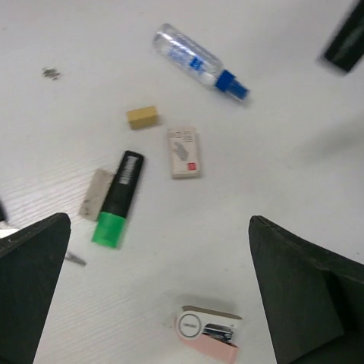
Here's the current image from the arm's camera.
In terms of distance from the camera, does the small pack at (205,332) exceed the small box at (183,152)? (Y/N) N
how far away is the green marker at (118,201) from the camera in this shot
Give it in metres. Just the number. 0.303
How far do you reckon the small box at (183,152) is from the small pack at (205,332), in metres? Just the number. 0.180
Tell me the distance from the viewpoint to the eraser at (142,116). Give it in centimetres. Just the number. 32.2
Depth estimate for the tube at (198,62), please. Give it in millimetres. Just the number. 339
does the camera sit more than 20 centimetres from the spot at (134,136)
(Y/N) Y
